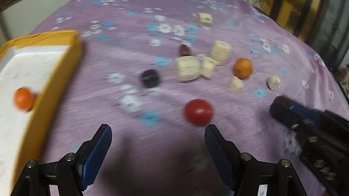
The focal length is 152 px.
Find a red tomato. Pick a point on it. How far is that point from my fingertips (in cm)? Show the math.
Where the fingertips would meet: at (158, 125), depth ≈ 13.1 cm
Red tomato: at (198, 112), depth ≈ 14.4 cm
Forward = object depth - fingertip depth = 14.4 - 13.1 = 1.3 cm
Right of the fingertips ≈ 4.0 cm
Down from the fingertips ≈ -0.8 cm
Distance = √(forward² + right² + down²) = √(1.3² + 4.0² + (-0.8)²) = 4.3 cm
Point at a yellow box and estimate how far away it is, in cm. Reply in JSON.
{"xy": [59, 77], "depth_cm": 16.7}
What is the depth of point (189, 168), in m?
0.125
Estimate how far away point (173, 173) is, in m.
0.122
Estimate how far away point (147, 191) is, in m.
0.110
